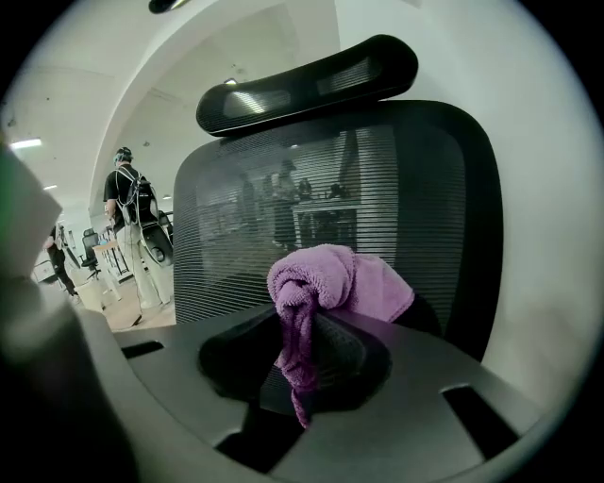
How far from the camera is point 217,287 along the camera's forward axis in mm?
179

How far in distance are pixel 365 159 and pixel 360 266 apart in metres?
0.137

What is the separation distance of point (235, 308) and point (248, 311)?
0.107 m

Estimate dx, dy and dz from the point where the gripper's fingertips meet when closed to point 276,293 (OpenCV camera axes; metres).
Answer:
(-0.009, -0.012, -0.010)

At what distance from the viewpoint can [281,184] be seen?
0.182 metres

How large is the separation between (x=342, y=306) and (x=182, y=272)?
24.9cm

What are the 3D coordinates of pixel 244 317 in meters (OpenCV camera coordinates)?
(-0.031, 0.047, 0.073)

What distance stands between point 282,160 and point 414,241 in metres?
0.194

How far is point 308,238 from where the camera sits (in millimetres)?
162

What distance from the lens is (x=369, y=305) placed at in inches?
4.00

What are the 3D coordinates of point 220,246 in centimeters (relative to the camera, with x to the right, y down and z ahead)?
(-11.2, 1.5, 18.9)

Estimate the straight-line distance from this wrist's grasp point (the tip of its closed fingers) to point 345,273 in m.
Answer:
0.049

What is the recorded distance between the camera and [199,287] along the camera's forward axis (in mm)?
186

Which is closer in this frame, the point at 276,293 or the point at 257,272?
the point at 276,293

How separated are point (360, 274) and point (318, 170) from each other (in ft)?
0.442

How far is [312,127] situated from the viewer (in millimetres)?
178

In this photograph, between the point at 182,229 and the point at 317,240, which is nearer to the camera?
the point at 317,240

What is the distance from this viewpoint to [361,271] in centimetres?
10.7

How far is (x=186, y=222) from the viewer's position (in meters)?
0.214

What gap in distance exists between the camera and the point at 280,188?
0.182 meters

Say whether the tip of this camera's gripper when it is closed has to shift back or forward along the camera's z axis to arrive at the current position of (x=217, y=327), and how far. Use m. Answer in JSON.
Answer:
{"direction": "back", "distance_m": 0.049}

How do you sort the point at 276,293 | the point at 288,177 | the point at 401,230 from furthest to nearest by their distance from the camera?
the point at 288,177 > the point at 401,230 > the point at 276,293

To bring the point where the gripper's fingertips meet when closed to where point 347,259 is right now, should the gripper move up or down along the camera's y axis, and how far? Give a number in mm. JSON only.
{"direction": "up", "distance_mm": 35}

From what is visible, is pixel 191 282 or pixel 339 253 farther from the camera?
pixel 191 282

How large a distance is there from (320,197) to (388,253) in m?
0.100

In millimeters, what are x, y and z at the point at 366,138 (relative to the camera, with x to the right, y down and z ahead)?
(91, -132, 160)

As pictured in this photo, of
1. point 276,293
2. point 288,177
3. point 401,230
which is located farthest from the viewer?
point 288,177
